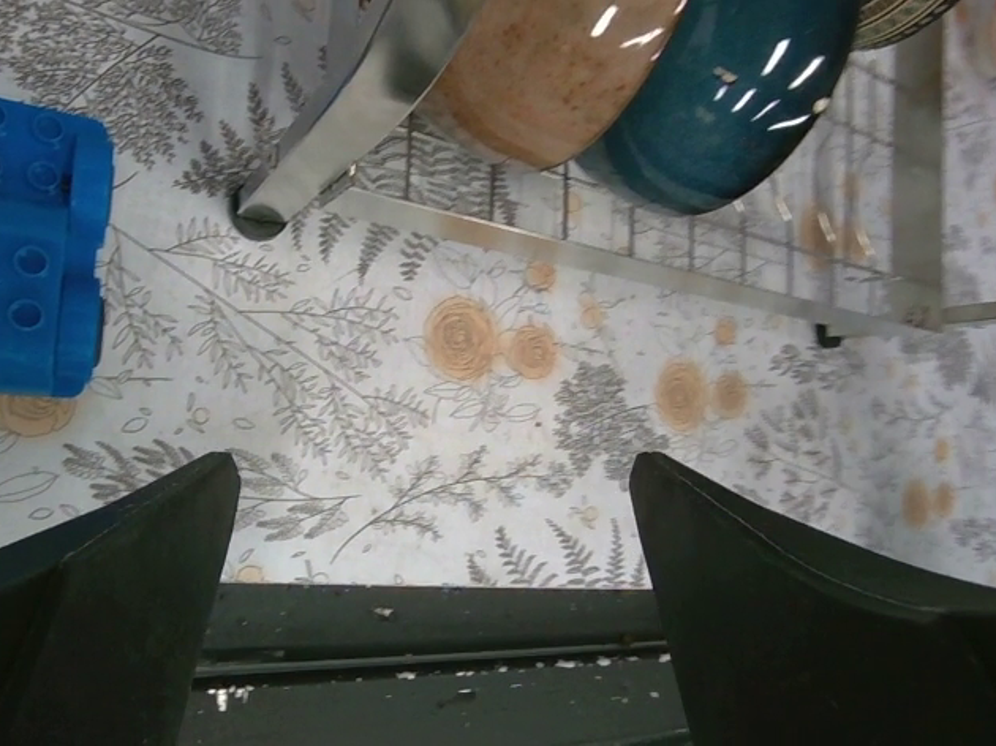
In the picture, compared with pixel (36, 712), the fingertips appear higher.
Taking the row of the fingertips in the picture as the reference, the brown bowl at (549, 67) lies above it.
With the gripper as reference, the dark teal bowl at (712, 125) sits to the right.
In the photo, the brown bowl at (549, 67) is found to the right of the gripper.
